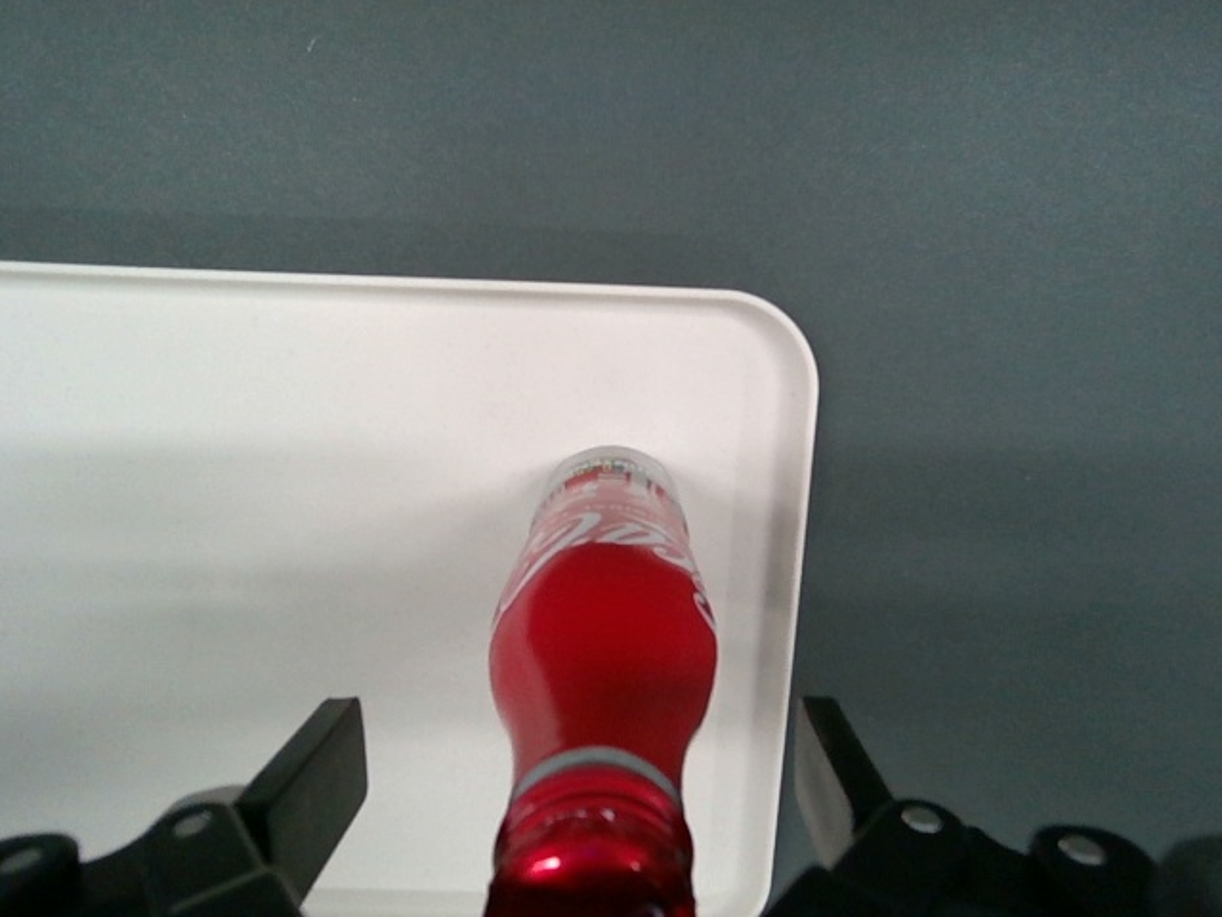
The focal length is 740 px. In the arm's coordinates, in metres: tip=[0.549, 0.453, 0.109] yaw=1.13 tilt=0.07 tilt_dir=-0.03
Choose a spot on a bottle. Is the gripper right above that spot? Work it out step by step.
Bottle: pixel (604, 640)
Where the gripper would land: (586, 534)
Error right in the image ≈ 0.007 m
Error up in the image ≈ 0.021 m (as if seen from straight overhead; perspective puts the point's pixel below the landing spot)
Image right, in the arm's axes = (cos(yaw), sin(yaw)) = (cos(1.13), sin(1.13)) = (0.427, 0.904)
Image up, in the arm's axes = (-sin(yaw), cos(yaw)) = (-0.904, 0.427)
Move = error right × image right + error up × image up = 0.007 × (0.427, 0.904) + 0.021 × (-0.904, 0.427) = (-0.016, 0.015) m
Goal = tip + move = (0.549, 0.453) + (-0.016, 0.015) = (0.533, 0.468) m
Length of the move = √((-0.016)² + 0.015²) = 0.022 m
Lined up (within 0.02 m)? 0.022 ≥ 0.02, so no
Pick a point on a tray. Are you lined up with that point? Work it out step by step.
Tray: pixel (273, 478)
Where the gripper would land: (586, 534)
Error right in the image ≈ -0.116 m
Error up in the image ≈ 0.026 m
Image right, in the arm's axes = (cos(yaw), sin(yaw)) = (cos(1.13), sin(1.13)) = (0.427, 0.904)
Image up, in the arm's axes = (-sin(yaw), cos(yaw)) = (-0.904, 0.427)
Move = error right × image right + error up × image up = -0.116 × (0.427, 0.904) + 0.026 × (-0.904, 0.427) = (-0.073, -0.094) m
Goal = tip + move = (0.549, 0.453) + (-0.073, -0.094) = (0.476, 0.359) m
Length of the move = √((-0.073)² + (-0.094)²) = 0.119 m
Lined up (within 0.02 m)? 0.119 ≥ 0.02, so no
